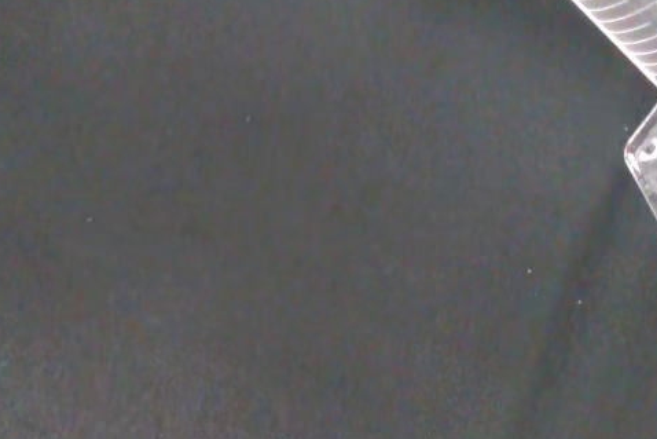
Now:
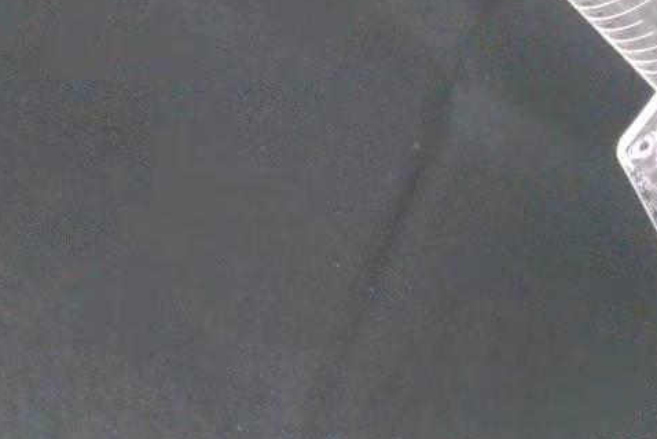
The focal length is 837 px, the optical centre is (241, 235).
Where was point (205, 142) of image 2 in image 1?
[356, 139]
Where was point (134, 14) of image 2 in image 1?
[272, 16]
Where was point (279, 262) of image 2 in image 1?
[454, 269]
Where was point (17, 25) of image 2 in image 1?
[156, 36]
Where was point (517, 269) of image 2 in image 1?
out of view
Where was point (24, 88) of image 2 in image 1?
[163, 95]
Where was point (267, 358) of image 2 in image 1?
[446, 381]
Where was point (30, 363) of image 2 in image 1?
[174, 372]
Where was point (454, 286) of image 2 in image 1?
out of view
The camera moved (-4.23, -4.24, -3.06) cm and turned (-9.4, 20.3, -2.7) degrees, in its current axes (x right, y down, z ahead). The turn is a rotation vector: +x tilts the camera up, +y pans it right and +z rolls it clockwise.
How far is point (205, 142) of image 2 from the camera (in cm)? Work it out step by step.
In image 1: (356, 139)
Lens distortion: small
With the camera's turn undone = (356, 139) rotated by (9.4, -20.3, 2.7) degrees = (62, -9)
Parallax in y = -9 - 142 = -151 px
Pixels from centre = -9 - 235 = -244 px
Depth = (focal length × move down - pixels from centre × move ahead) / parallax = (837 × (-4.24) - (-244) × (-3.06)) / (-151) = (-3548.88 - 746.64) / (-151) = -4295.52 / (-151) = 28.4 cm
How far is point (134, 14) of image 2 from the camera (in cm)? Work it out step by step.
In image 1: (272, 16)
Lens distortion: small
With the camera's turn undone = (272, 16) rotated by (9.4, -20.3, 2.7) degrees = (-27, -161)
Parallax in y = -161 - 14 = -175 px
Pixels from centre = -161 - 235 = -396 px
Depth = (focal length × move down - pixels from centre × move ahead) / parallax = (837 × (-4.24) - (-396) × (-3.06)) / (-175) = (-3548.88 - 1211.76) / (-175) = -4760.64 / (-175) = 27.2 cm
